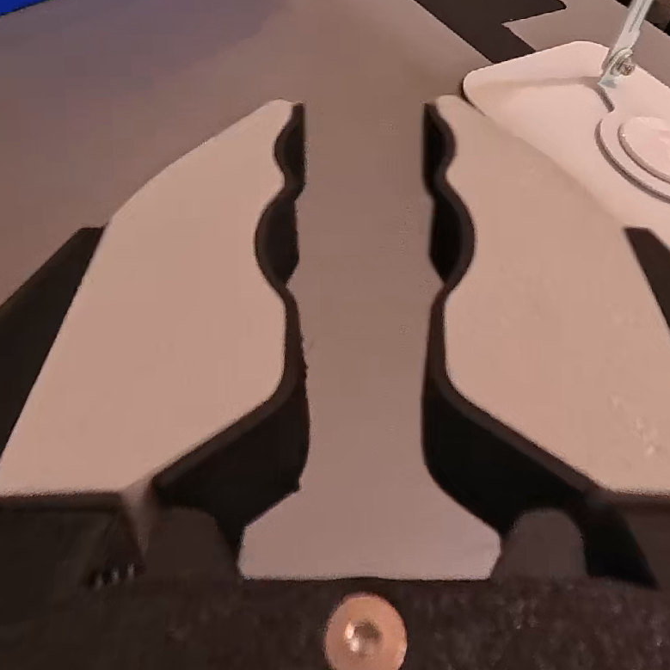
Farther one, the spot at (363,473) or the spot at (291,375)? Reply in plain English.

As for the spot at (363,473) and the spot at (291,375), the farther away is the spot at (363,473).

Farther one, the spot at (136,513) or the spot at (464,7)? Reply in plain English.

As for the spot at (136,513) and the spot at (464,7), the farther away is the spot at (464,7).

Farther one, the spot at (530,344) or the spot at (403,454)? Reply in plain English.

As for the spot at (530,344) and the spot at (403,454), the farther away is the spot at (403,454).

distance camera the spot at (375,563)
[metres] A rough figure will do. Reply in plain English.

By my estimate, the spot at (375,563) is 0.24m from the camera.

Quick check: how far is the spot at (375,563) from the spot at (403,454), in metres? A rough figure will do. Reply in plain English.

Taking depth into account, the spot at (375,563) and the spot at (403,454) are 0.04m apart.

